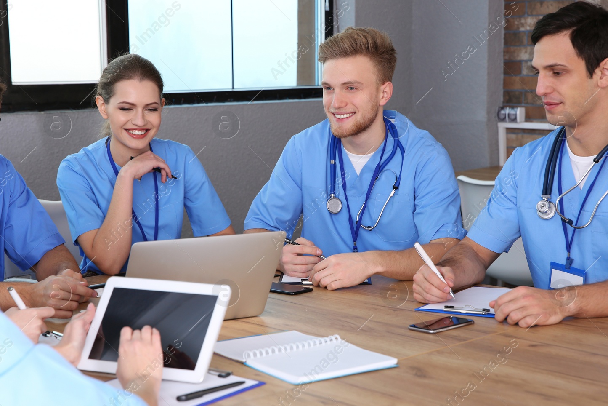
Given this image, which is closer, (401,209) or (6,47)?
(401,209)

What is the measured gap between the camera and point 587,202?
1.80 m

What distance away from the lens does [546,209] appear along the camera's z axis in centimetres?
185

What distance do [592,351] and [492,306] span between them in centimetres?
29

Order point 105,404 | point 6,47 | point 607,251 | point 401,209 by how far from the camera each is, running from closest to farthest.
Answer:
point 105,404, point 607,251, point 401,209, point 6,47

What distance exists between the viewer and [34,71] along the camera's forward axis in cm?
286

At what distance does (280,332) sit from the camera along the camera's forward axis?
1.41 meters

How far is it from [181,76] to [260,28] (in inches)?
24.6

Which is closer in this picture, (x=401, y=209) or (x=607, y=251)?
(x=607, y=251)

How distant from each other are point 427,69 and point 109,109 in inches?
104

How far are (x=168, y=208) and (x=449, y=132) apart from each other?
2493 millimetres

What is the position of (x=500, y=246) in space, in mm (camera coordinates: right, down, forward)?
(606, 133, 1967)

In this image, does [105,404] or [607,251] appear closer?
[105,404]

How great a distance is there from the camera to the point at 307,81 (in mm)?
4090

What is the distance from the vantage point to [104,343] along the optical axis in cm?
119

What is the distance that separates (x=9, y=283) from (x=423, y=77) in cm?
328

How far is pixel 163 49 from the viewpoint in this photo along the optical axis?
133 inches

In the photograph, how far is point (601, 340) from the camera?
133 cm

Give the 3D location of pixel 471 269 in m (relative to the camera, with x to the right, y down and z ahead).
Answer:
(0.48, 0.19, 1.82)

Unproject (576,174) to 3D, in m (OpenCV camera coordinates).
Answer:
(0.79, -0.08, 1.85)

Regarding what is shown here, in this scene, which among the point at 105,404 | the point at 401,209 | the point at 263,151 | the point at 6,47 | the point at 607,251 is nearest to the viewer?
the point at 105,404

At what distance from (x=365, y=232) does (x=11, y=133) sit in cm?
155

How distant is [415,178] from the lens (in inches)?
87.9
